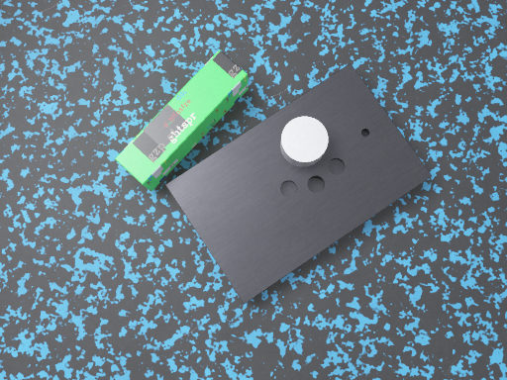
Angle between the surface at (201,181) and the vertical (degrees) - 90°
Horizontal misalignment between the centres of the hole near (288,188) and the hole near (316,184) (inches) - 1 in
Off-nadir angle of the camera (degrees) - 8°
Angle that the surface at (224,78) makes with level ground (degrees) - 0°
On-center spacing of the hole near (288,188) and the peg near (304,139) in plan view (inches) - 2 in
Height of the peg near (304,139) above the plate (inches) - 1 in
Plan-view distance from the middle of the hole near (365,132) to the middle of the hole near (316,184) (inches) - 3 in
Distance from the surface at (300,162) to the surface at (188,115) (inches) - 4 in
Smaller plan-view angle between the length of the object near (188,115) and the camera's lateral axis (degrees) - 48°
